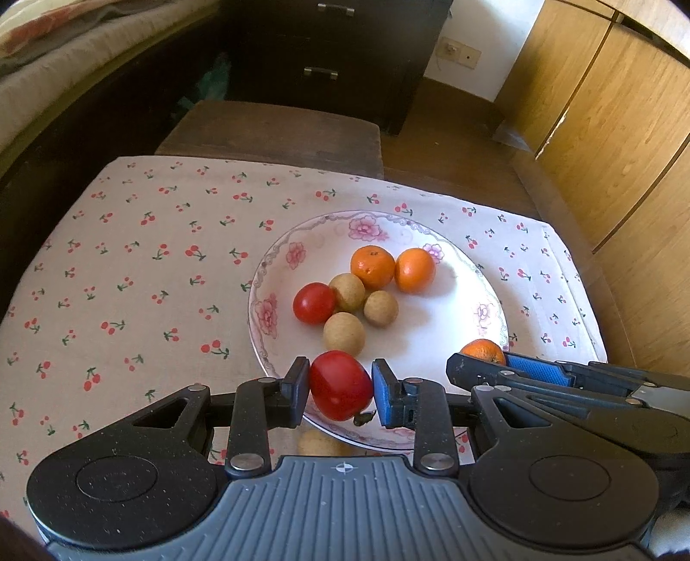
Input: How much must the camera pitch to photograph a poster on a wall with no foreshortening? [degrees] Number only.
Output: 52
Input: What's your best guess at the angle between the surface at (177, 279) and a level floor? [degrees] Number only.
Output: 0
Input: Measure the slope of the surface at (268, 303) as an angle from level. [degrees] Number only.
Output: 48
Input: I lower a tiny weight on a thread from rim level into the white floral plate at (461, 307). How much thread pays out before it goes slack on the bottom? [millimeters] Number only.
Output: 28
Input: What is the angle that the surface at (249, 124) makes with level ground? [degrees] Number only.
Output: 2
